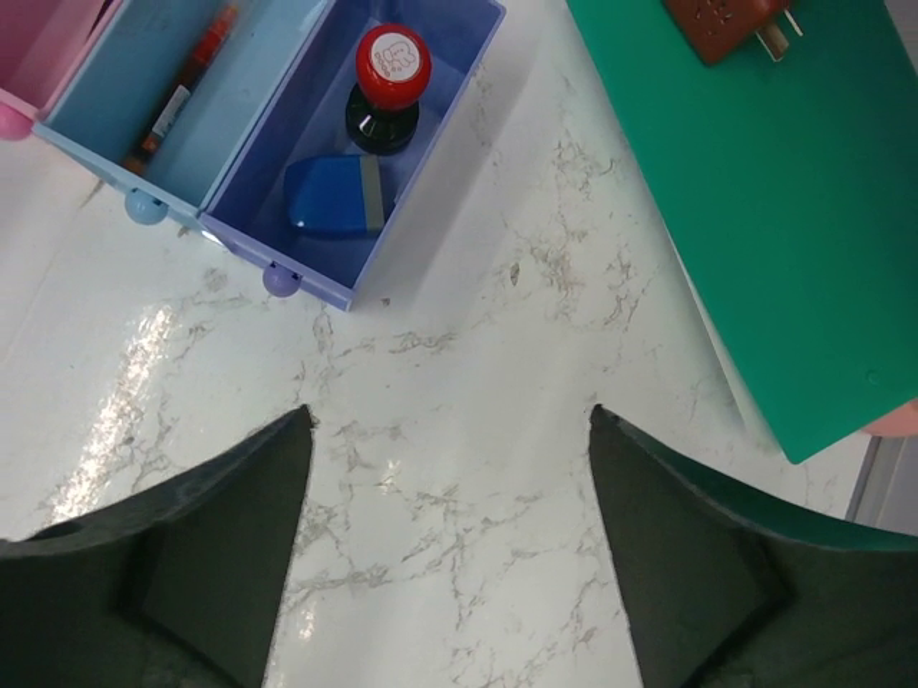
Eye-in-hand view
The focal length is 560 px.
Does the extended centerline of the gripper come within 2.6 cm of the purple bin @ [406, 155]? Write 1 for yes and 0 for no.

0

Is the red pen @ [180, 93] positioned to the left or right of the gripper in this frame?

Left

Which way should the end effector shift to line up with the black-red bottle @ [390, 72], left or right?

Left

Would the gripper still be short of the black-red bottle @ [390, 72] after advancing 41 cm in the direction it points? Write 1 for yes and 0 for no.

0

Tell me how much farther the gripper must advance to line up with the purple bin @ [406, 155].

0.223 m

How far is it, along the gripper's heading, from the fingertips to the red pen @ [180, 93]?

0.223 m

